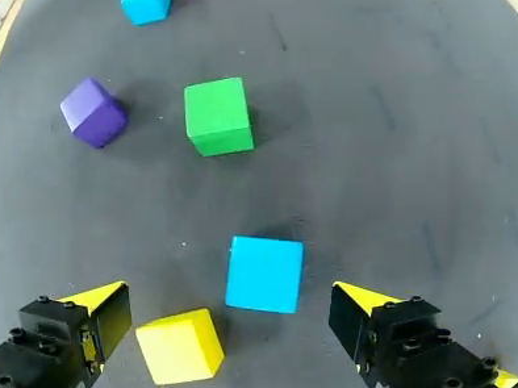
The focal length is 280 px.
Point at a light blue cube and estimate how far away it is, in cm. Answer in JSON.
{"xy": [264, 272], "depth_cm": 11.1}
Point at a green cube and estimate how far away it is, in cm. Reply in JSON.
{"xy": [220, 116], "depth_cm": 12.9}
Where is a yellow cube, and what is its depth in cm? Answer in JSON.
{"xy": [180, 346], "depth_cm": 10.7}
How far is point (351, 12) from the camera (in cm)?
17.0
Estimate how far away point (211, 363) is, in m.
0.109
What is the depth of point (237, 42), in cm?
17.4
